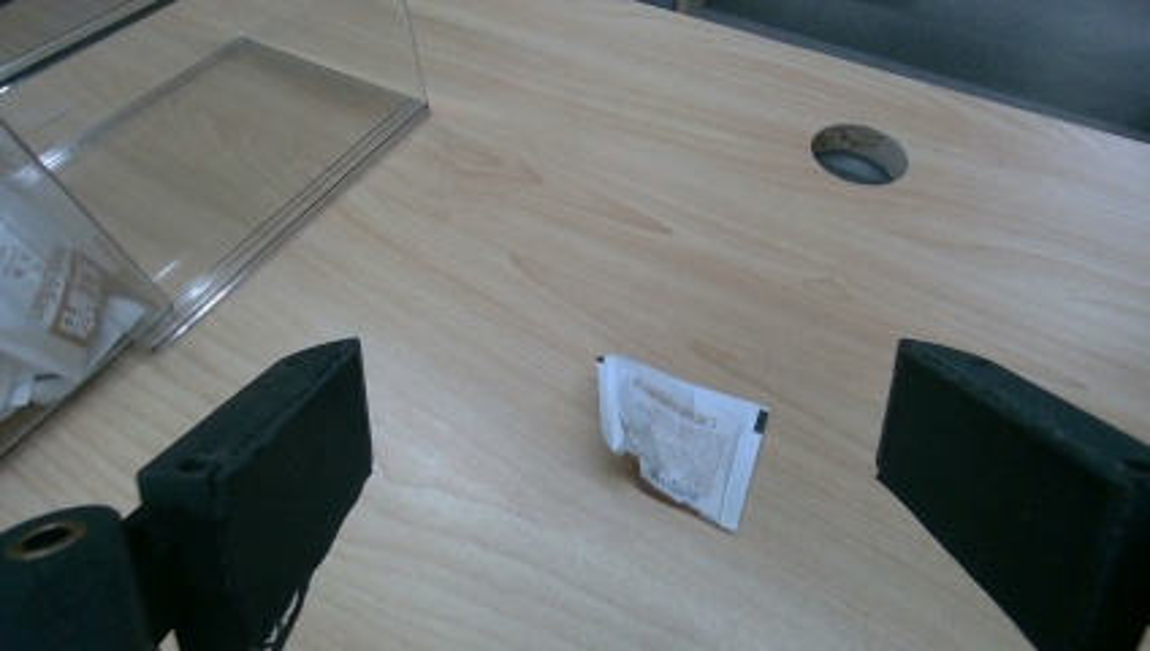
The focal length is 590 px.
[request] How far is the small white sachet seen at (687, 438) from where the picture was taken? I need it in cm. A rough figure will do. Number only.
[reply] 21
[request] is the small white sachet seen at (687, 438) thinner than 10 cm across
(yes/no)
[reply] Yes
